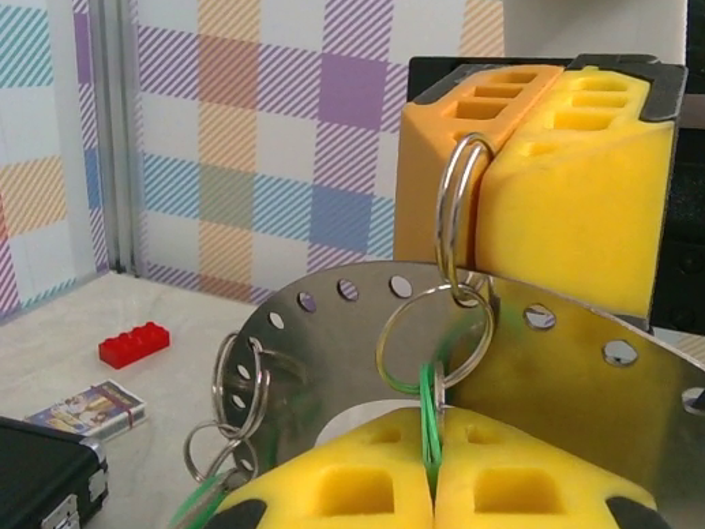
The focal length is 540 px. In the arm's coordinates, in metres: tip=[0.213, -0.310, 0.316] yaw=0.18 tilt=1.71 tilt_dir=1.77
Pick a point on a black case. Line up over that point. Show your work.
Black case: at (52, 471)
Going straight down, the gripper lands at: (433, 442)
Gap right in the picture ≈ -0.228 m
Gap up in the picture ≈ 0.213 m (as if seen from straight overhead; perspective puts the point's pixel below the landing spot)
Picture right, in the arm's axes = (cos(yaw), sin(yaw)) = (cos(0.18), sin(0.18)) = (0.984, 0.179)
Picture up, in the arm's axes = (-sin(yaw), cos(yaw)) = (-0.179, 0.984)
Move = gap right × picture right + gap up × picture up = -0.228 × (0.984, 0.179) + 0.213 × (-0.179, 0.984) = (-0.262, 0.169) m
New position = tip + move = (0.213, -0.310) + (-0.262, 0.169) = (-0.049, -0.141) m
Length of the move = √((-0.262)² + 0.169²) = 0.312 m
Lined up before moving (within 0.02 m)? 0.312 ≥ 0.02, so no
